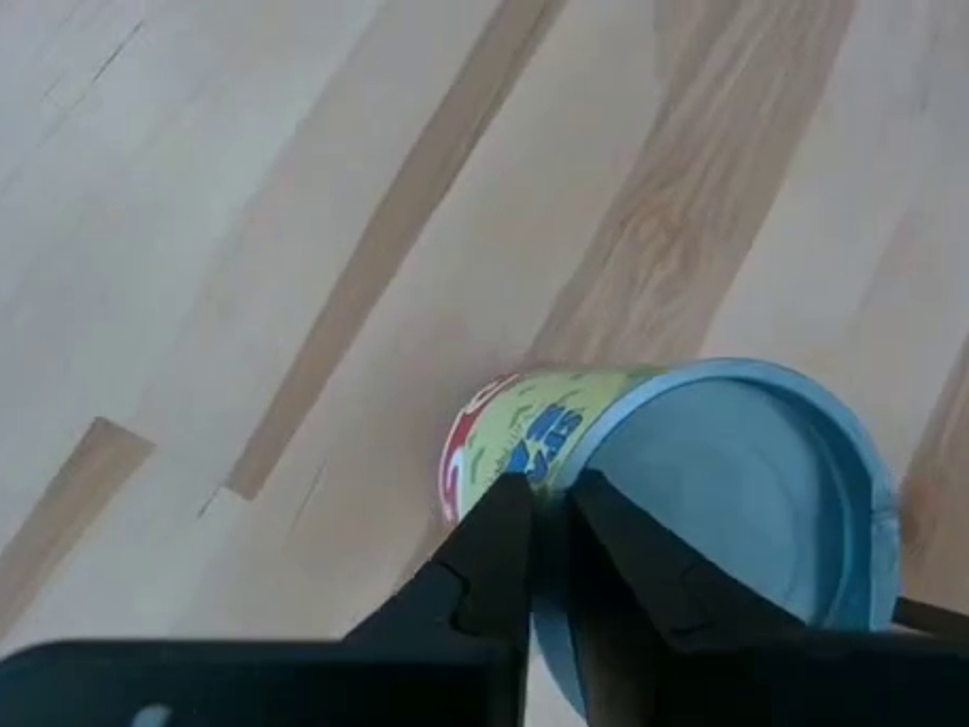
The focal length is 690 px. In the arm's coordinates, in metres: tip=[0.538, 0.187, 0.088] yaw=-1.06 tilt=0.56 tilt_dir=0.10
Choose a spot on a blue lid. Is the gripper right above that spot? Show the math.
Blue lid: pixel (727, 445)
Spot straight below the gripper: (538, 506)
Offset right in the picture ≈ 0.028 m
Offset up in the picture ≈ 0.009 m
Picture right, in the arm's axes = (cos(yaw), sin(yaw)) = (cos(-1.06), sin(-1.06)) = (0.489, -0.872)
Picture up, in the arm's axes = (-sin(yaw), cos(yaw)) = (0.872, 0.489)
Move = offset right × picture right + offset up × picture up = 0.028 × (0.489, -0.872) + 0.009 × (0.872, 0.489) = (0.022, -0.020) m
Target = tip + move = (0.538, 0.187) + (0.022, -0.020) = (0.560, 0.167) m
Length of the move = √(0.022² + (-0.020)²) = 0.030 m
Lined up (within 0.02 m)? 0.030 ≥ 0.02, so no
